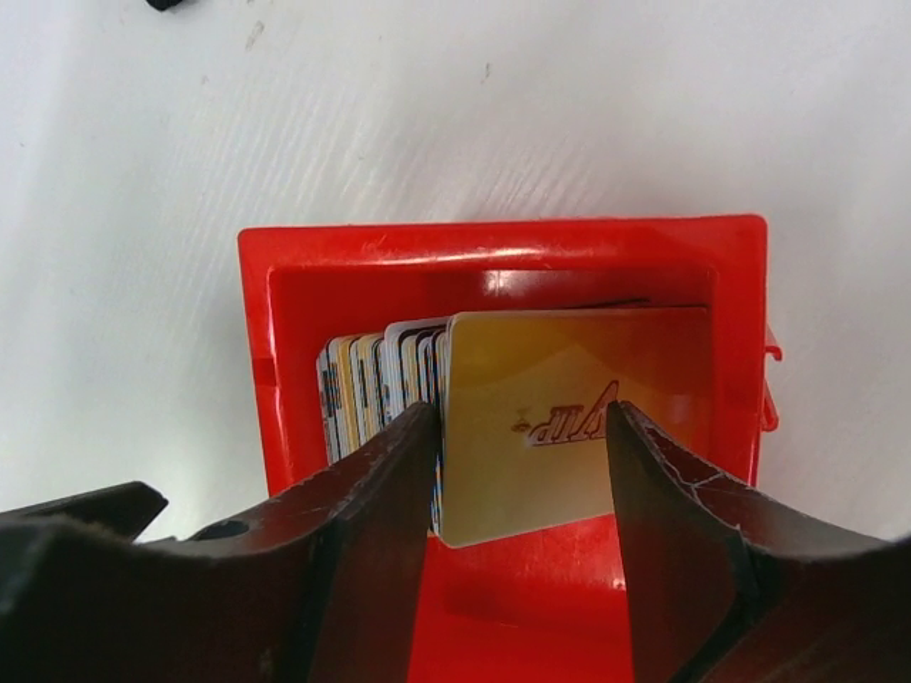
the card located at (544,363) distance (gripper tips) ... 1.6 cm
